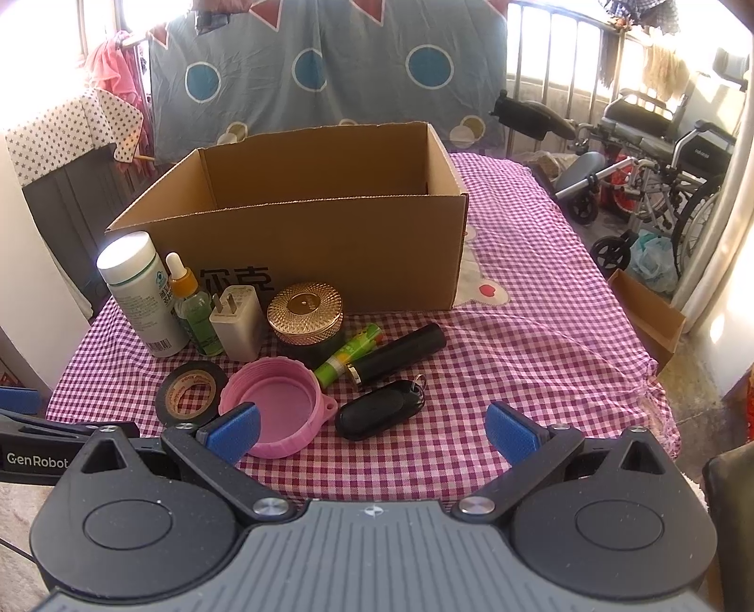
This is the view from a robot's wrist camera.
If the wrist rolled 180 degrees so the camera is upside down, would the pink cap at <278, 405> show up to the right or left of the white pill bottle at <139, 294>?
Left.
To approach the black tape roll from the side away from the black key fob, do I come in from the right or left, in the camera view?
Left.
Compared with the white pill bottle at <139, 294>, which side edge of the frame is the black cylinder at <401, 353> closer to, right or left?
Right.
Should a gripper that must stay clear of the black tape roll avoid moving left from the black cylinder at <401, 353>, as seen by the camera?
Yes.
Of the two upright gridlines in a rule-of-thirds overlay, which one, left or right, is closer to the small cardboard box at <651, 316>?
Right.
